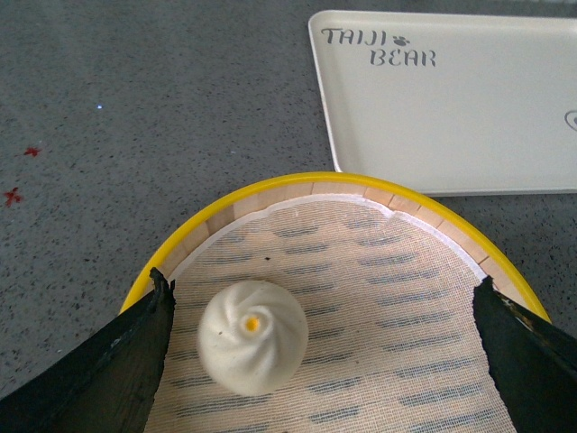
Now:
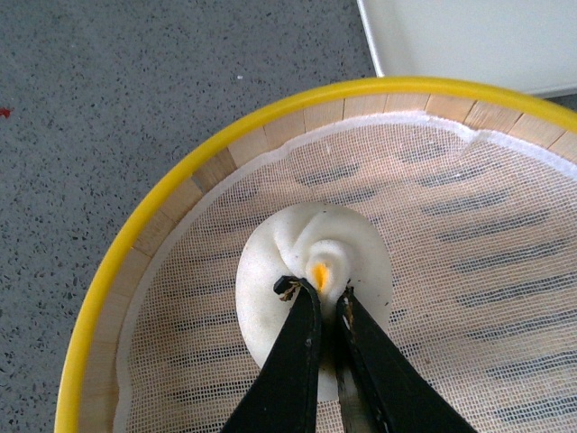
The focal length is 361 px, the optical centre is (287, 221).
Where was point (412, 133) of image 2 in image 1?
[353, 209]
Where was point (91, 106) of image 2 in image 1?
[110, 157]
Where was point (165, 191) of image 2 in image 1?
[188, 229]
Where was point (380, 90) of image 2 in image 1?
[336, 180]
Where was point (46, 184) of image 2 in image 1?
[66, 215]
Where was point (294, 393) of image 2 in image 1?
on the gripper
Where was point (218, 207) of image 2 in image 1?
[216, 247]
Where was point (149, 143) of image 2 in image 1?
[156, 192]
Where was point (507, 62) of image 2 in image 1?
[422, 167]
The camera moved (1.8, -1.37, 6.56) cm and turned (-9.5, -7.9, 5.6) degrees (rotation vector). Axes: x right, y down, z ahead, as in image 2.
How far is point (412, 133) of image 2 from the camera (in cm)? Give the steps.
In image 1: (353, 209)
Lens distortion: small
With the camera's turn undone = (353, 209) rotated by (9.5, 7.9, -5.6) degrees = (404, 137)
Parallax in x = 404 - 412 = -8 px, too small to triangulate
Depth: about 15.9 cm
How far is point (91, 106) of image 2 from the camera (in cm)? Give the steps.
In image 1: (110, 157)
Lens distortion: small
With the camera's turn undone = (110, 157) rotated by (9.5, 7.9, -5.6) degrees = (155, 114)
Parallax in x = 155 - 91 = 64 px
Pixels from centre = 155 - 287 = -132 px
Depth = (focal length * move right - pixels from centre * move ahead) / parallax = (361 * 1.8 - (-132) * 6.56) / 64 = (649.8 - (-865.92)) / 64 = 1515.72 / 64 = 23.7 cm
